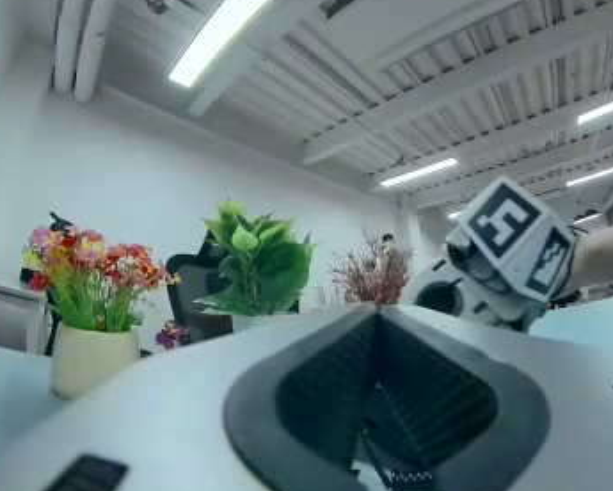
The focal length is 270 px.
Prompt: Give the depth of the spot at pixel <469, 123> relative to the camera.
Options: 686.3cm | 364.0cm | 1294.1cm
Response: 364.0cm

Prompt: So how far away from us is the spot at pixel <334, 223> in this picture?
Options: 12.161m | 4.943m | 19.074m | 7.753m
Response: 4.943m

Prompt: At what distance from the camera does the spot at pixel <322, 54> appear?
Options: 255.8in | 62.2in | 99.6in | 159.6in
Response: 99.6in

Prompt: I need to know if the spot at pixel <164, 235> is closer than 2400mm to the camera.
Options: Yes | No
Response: No

